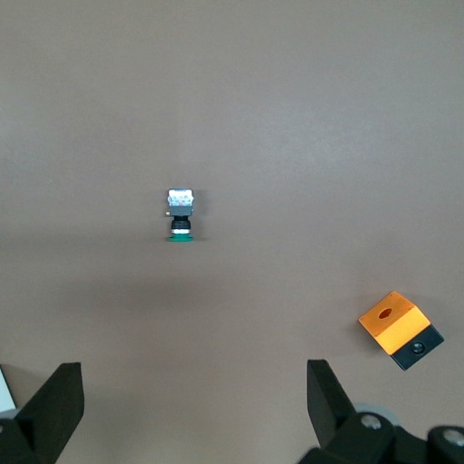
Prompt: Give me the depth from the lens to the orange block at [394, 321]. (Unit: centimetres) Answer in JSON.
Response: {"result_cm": 52.0}

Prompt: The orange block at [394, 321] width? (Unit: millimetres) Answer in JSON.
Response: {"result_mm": 71}

